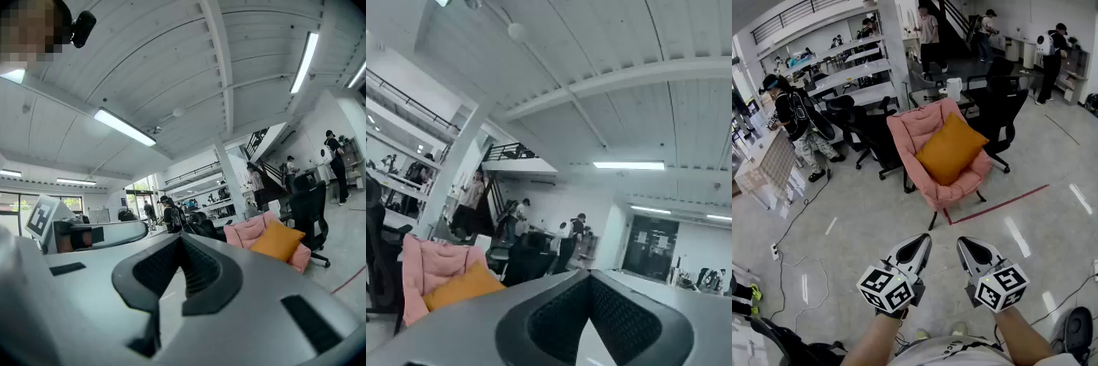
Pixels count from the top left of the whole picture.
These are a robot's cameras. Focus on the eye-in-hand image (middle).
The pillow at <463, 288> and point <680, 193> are 453 cm apart.
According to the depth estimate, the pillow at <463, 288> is 93 cm from the camera.
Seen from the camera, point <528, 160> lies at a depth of 563 cm.
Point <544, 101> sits 217 cm from the camera.
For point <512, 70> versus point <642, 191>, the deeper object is point <642, 191>.
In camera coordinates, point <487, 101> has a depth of 275 cm.
